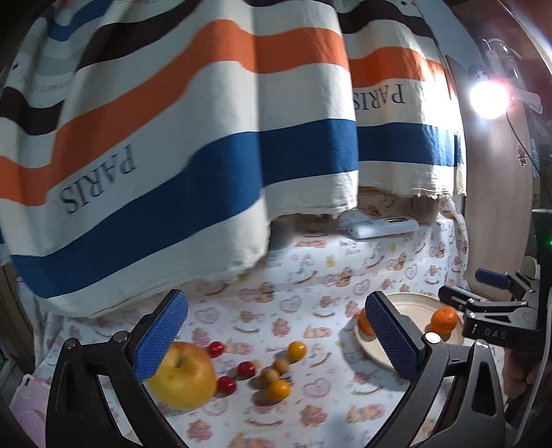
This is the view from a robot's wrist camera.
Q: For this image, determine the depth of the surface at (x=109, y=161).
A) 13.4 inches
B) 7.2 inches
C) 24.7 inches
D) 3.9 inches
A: B
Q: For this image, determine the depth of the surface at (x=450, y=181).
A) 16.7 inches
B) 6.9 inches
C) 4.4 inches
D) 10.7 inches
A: D
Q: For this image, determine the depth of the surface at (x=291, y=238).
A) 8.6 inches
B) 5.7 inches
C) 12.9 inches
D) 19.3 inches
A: C
